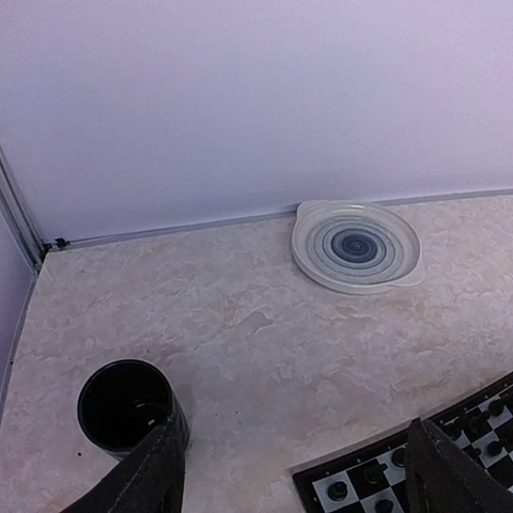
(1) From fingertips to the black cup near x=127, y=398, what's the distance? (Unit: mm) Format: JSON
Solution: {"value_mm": 298}
